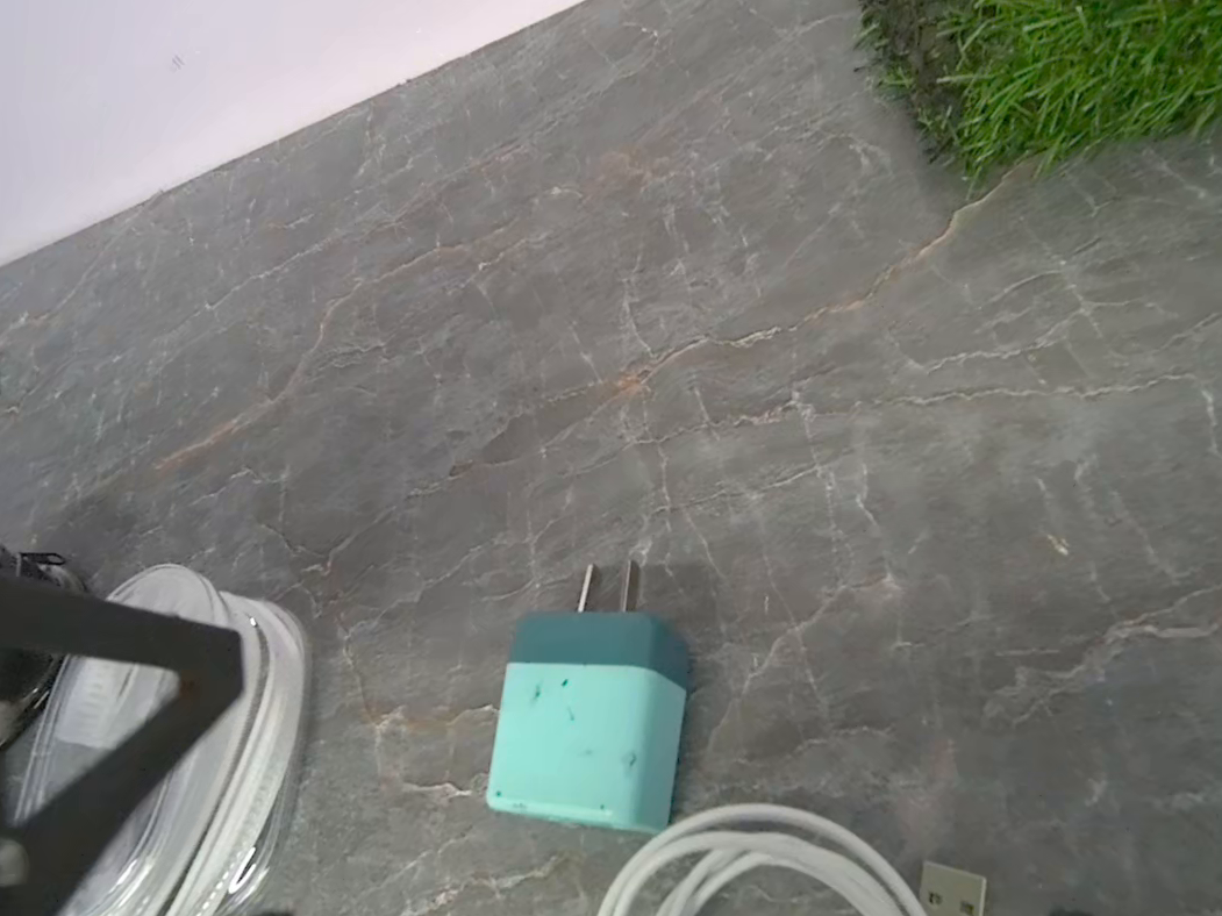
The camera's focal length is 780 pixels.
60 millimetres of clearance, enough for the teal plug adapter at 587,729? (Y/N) Y
